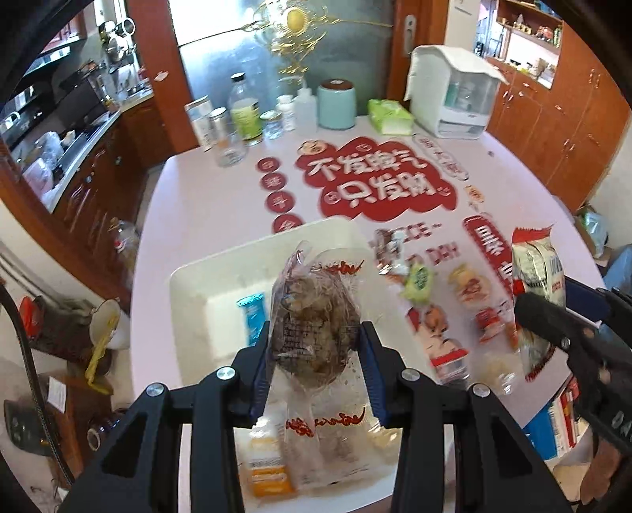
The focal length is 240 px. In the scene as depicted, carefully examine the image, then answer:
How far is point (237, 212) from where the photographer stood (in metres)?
0.427

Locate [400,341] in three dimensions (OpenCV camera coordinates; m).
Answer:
(0.095, 0.082, 0.250)

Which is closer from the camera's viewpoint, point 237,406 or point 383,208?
point 237,406

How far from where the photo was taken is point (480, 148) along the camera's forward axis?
1.878 ft

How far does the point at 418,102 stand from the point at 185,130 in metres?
0.679

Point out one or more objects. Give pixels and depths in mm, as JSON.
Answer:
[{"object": "green wrapped sweet", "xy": [420, 282], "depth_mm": 326}, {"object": "blue packet", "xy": [251, 316], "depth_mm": 302}, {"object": "white tray", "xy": [190, 284], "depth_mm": 289}, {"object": "orange-and-white packet", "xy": [269, 466], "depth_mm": 201}]

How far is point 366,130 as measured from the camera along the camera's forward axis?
588 mm

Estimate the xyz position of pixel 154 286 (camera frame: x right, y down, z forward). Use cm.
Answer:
(-27.5, 3.2, 35.1)

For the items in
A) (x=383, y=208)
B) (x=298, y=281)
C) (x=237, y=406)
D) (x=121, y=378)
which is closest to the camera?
(x=237, y=406)

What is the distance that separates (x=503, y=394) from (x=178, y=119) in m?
0.896

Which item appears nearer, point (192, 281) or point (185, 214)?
point (192, 281)

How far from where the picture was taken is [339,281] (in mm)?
110

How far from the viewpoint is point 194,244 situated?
39.3 cm

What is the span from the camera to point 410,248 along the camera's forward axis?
37.7 cm

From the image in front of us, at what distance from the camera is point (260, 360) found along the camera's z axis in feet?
0.284

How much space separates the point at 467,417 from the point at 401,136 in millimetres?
692

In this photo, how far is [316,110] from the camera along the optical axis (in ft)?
1.763

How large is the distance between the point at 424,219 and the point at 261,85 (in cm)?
54.1
